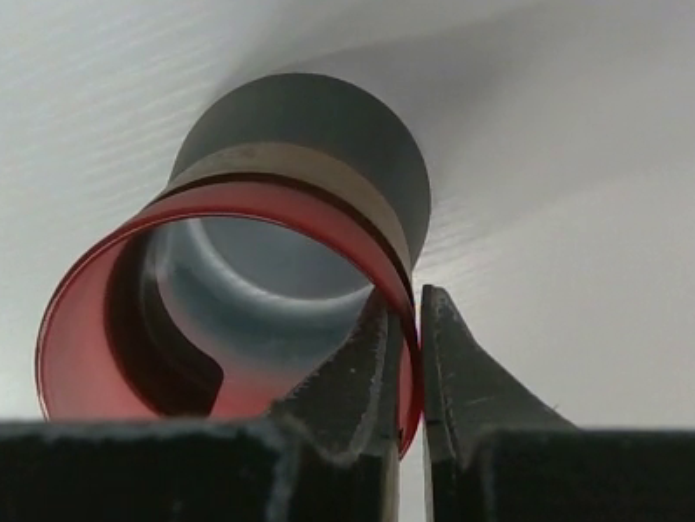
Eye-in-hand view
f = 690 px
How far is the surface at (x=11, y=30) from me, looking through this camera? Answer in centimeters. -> 23.6 cm
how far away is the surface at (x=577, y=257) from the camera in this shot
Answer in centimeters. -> 25.5 cm
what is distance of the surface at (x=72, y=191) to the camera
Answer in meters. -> 0.255 m
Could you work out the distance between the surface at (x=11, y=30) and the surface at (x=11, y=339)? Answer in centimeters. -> 11.7 cm
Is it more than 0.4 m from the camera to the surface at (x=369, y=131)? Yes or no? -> No
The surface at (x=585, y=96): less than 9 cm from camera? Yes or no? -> No
